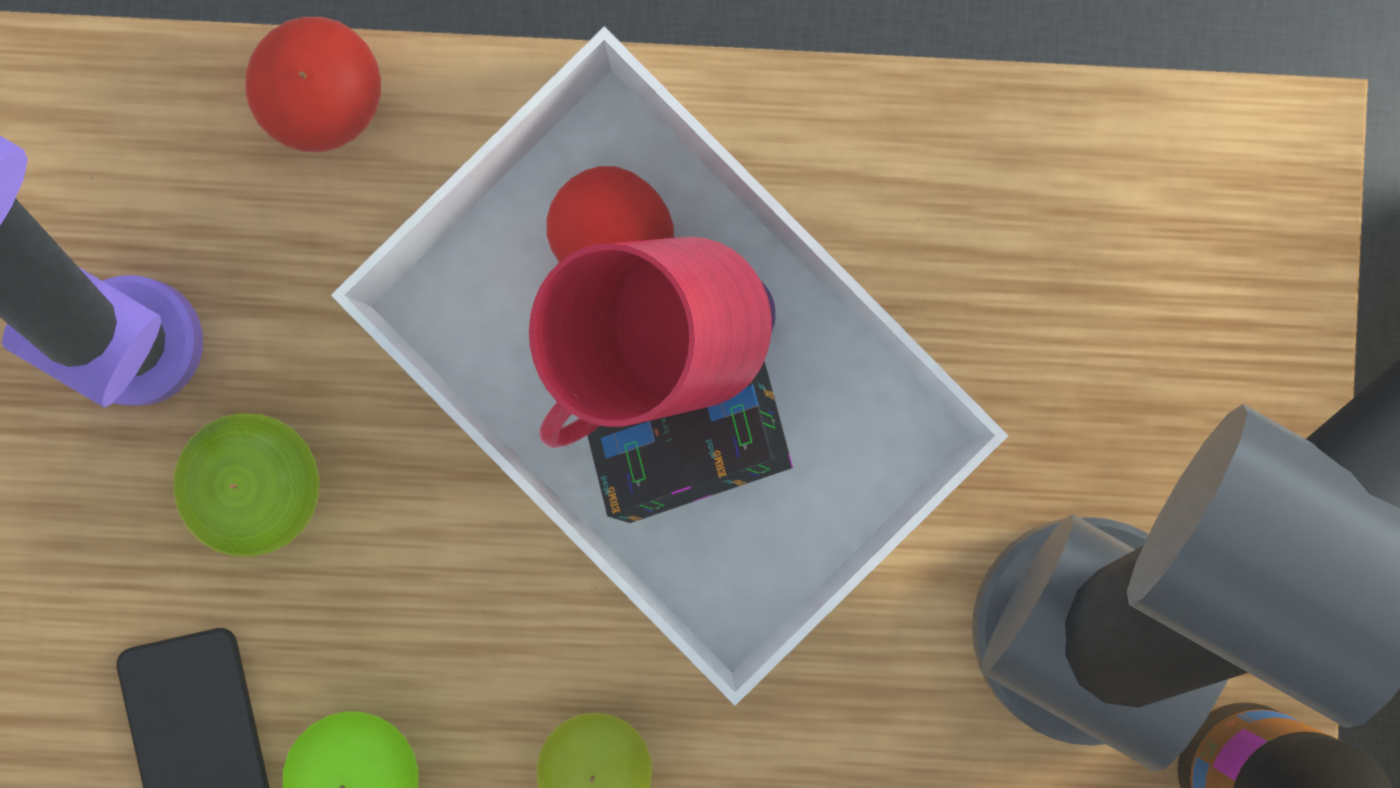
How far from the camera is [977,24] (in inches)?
84.10

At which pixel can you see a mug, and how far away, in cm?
[640,333], 142.1 cm

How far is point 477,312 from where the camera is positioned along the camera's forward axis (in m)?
1.506

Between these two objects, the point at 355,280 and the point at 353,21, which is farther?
the point at 353,21

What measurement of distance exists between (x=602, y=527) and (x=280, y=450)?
18.8 cm

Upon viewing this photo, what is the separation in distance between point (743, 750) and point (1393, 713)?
2.686 feet

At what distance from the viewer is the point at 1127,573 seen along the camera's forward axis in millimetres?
1247

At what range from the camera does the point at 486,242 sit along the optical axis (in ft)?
4.943

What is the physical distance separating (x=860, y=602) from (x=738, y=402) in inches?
6.53

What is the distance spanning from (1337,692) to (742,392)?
42.1 cm

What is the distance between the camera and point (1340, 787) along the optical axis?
4.191 feet

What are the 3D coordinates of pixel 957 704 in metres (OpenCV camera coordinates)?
(0.145, 0.175, 1.506)

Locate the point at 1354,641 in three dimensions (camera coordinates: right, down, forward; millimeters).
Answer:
(262, 99, 1065)

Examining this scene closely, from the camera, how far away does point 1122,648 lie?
125.8 centimetres

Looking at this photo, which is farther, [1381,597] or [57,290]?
[57,290]

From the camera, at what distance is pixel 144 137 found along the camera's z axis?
1.510 m

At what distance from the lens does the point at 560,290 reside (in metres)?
1.351

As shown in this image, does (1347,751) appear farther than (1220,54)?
No
